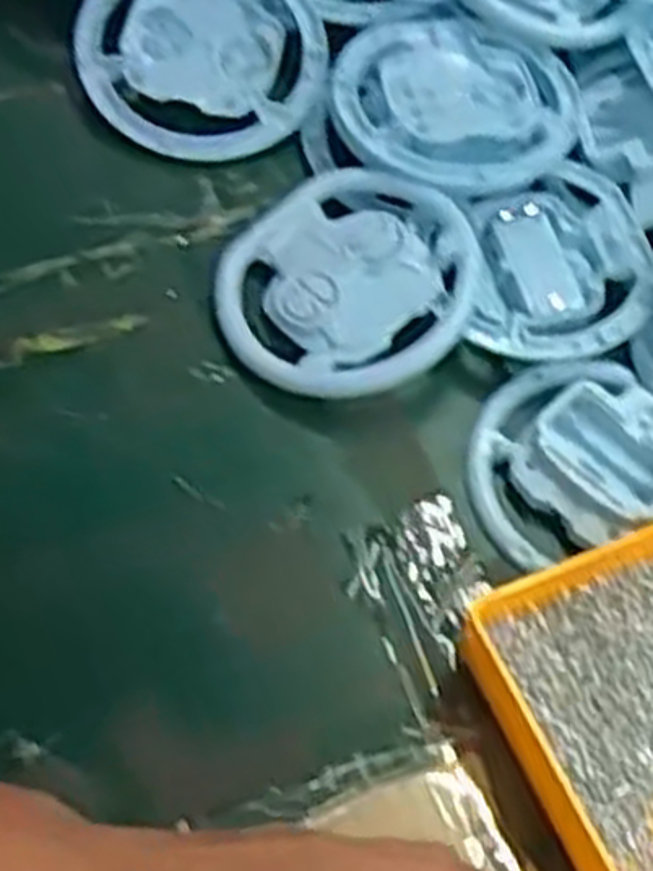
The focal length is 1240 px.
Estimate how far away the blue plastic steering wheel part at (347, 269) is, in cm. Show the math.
Edges: (212, 285), (477, 283)
True size ~ 10.9 cm
Size in the image = sqrt((477 - 212)**2 + (285 - 283)**2) = 265 px
Distance from the camera = focal length * true size / size in the image = 1240 * 10.9 / 265 = 51.0 cm
